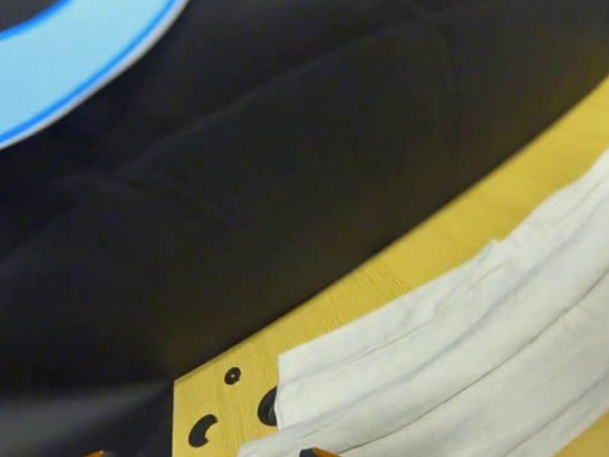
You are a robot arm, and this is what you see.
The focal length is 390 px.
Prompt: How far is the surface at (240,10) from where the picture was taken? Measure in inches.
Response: Around 9.7 inches.

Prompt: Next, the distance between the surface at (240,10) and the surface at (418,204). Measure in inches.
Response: Around 11.5 inches.

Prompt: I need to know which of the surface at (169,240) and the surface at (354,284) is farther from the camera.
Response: The surface at (354,284).

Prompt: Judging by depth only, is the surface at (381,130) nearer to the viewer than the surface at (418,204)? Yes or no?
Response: Yes.

